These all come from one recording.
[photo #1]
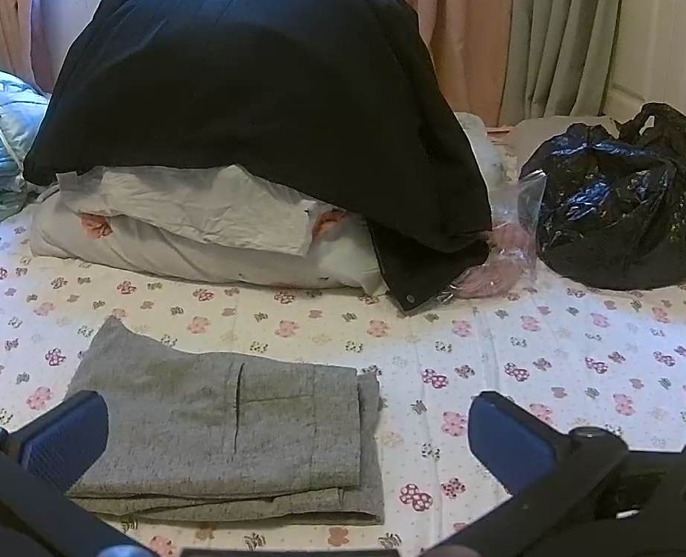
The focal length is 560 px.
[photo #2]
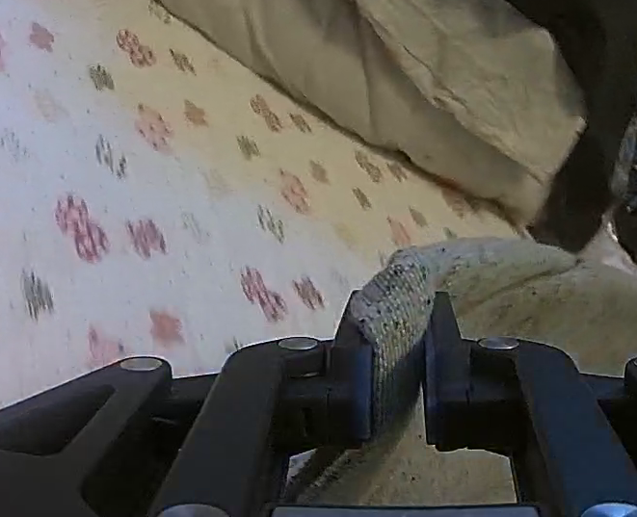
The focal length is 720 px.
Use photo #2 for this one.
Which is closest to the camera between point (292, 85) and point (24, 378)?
point (24, 378)

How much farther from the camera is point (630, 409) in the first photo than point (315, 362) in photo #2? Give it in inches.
17.5 inches

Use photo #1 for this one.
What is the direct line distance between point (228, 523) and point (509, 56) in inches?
roughly 48.4 inches

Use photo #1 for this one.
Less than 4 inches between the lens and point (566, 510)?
yes

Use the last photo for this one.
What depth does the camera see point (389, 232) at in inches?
roughly 21.0 inches

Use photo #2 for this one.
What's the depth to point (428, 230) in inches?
roughly 22.8 inches

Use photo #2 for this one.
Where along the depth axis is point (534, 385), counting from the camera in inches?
roughly 3.6 inches

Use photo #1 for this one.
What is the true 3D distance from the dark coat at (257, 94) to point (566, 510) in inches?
roughly 25.9 inches

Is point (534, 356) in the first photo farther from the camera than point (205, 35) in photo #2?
yes

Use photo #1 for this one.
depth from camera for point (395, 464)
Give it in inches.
roughly 19.2 inches

